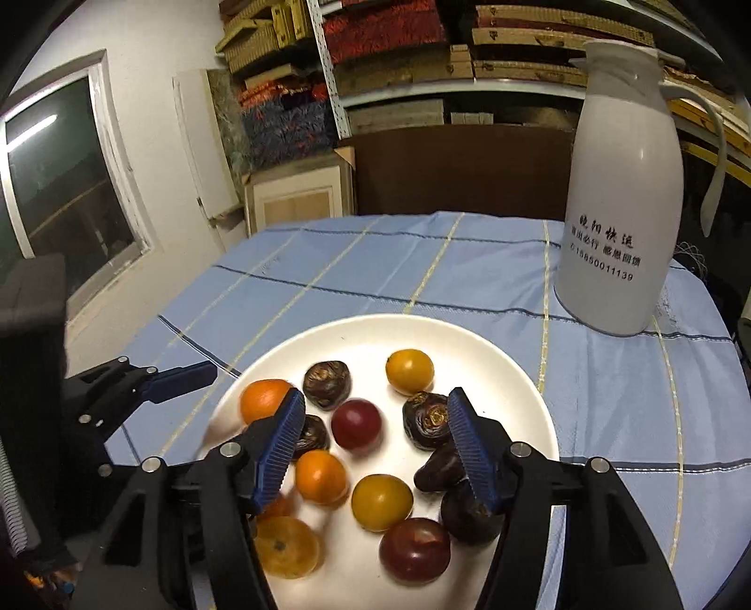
Q1. Seen from the camera, does the dark chestnut-like fruit at pixel column 327, row 384 appear closer or farther than the dark red tomato at pixel column 416, row 549?
A1. farther

Q2. right or left: where does the dark chestnut-like fruit at pixel column 327, row 384 have to go to get to the white thermos jug?
A2. right

Q3. In the robot's view, is the dark chestnut-like fruit at pixel column 327, row 384 narrower than 22mm?
A3. no

Q4. The white thermos jug stays where it is. Does the orange at pixel column 319, row 473 need to be moved left or right to reach it?
A4. right

Q5. To end up at the dark red tomato at pixel column 416, row 549, does the white thermos jug have to move farther from the camera or closer to it?
A5. closer

Q6. To get to the dark red tomato at pixel column 416, row 549 in this view, which way must the white thermos jug slide, left or right?
A6. left

Q7. Which way does the dark chestnut-like fruit at pixel column 327, row 384 have to go in the picture to reach the dark red tomato at pixel column 416, row 549? Up or down?
A7. down

Q8. With the dark chestnut-like fruit at pixel column 327, row 384 as the fixed target, is the white thermos jug moved down or up in the image?
A8. down

